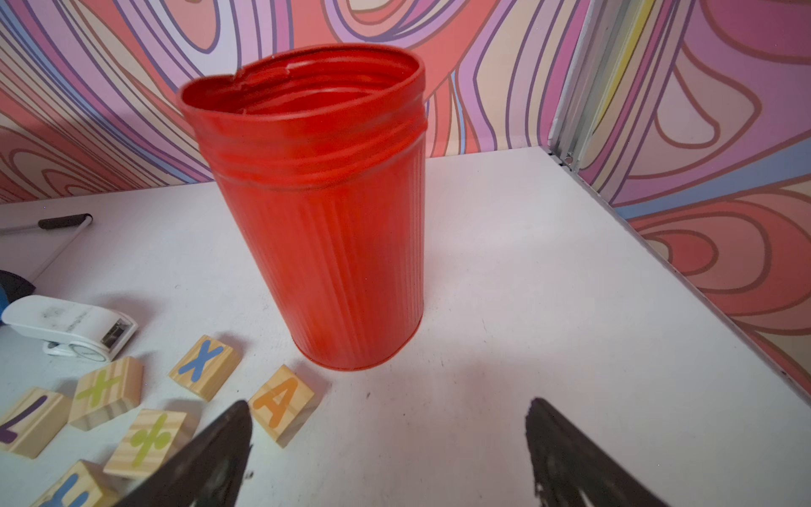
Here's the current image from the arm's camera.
The distance from the fingertips to the division-sign block @ x=161, y=430 is 15 centimeters.
The red cup @ x=311, y=127 lies at roughly 9 centimeters from the camera.
The left-right offset of the red cup @ x=311, y=127 with respect to the end effector is 3 centimeters to the left.
In the wrist camera image, the vertical offset of the red cup @ x=311, y=127 from the gripper's pointing line is 8 centimeters up.
